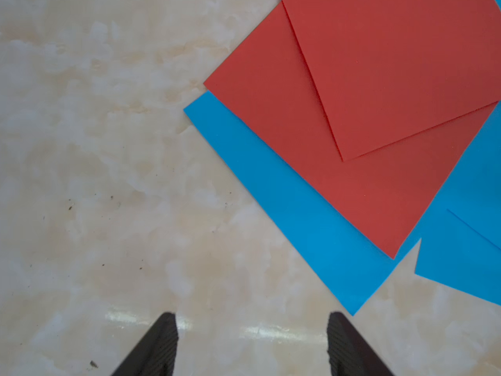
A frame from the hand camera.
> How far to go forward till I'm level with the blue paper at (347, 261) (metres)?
0.088 metres
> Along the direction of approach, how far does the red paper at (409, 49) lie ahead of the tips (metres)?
0.187 metres
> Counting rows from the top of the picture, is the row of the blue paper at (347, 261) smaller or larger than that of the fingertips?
smaller
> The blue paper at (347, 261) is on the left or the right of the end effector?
right
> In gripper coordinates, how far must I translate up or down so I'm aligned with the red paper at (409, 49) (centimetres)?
up 8.0 centimetres
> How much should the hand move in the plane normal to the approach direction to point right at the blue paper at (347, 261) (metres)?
right 0.070 metres, then down 0.052 metres
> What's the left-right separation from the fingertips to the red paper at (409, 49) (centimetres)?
right 13.4 centimetres
